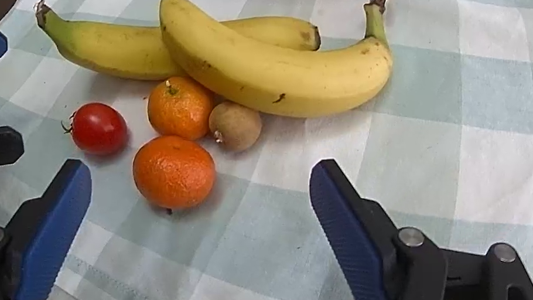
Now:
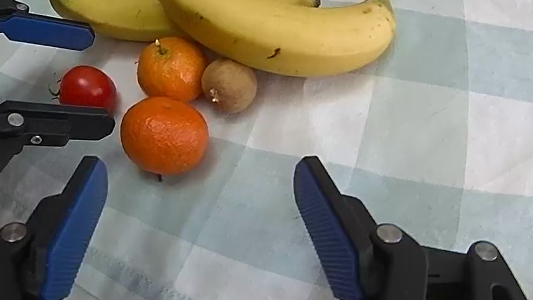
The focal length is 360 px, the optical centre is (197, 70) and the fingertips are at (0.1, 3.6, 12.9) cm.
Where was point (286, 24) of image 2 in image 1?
[289, 70]
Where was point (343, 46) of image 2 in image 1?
[343, 88]
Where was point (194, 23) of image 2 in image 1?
[202, 70]
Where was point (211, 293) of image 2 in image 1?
out of view
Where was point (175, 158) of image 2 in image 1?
[184, 195]
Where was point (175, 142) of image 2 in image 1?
[185, 181]
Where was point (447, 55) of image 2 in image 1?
[442, 90]
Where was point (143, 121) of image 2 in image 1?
[154, 161]
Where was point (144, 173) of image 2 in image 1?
[155, 208]
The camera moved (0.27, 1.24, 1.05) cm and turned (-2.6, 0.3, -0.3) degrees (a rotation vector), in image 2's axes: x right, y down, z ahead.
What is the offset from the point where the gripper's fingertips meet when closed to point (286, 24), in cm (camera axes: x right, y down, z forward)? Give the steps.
Same point in image 1: (289, 70)
Lens distortion: small
Without the rotation = (289, 70) rotated by (2.6, -0.3, 0.3) degrees = (287, 54)
Disparity in y = 54 − 24 = 30 px
Pixels from centre = 54 − 70 = -16 px
Depth = (focal length × move down − pixels from centre × move ahead) / disparity = (360 × 1.24 − (-16) × 1.05) / 30 = (446.4 − (-16.8)) / 30 = 463.2 / 30 = 15.4 cm
Right of the camera = (x − centre x) × depth / focal length = (286 − 197) × 15.4 / 360 = 3.8 cm
Down from the camera = (y − centre y) × depth / focal length = (24 − 70) × 15.4 / 360 = -2.0 cm
From the fingertips = (right, down, depth) − fingertips = (3.8, -2.0, 15.4) − (0.1, 3.6, 12.9) = (3.7, -5.6, 2.5) cm
Between the fingers? no
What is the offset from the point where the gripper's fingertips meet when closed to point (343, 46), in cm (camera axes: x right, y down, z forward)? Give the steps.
Same point in image 1: (343, 88)
Lens distortion: too large to triangulate
Depth by eye ≈ 15.4 cm
Right of the camera ≈ 6.6 cm
Down from the camera ≈ -1.1 cm
From the fingertips = (right, down, depth) − fingertips = (6.6, -1.1, 15.4) − (0.1, 3.6, 12.9) = (6.5, -4.7, 2.5) cm
Between the fingers? no
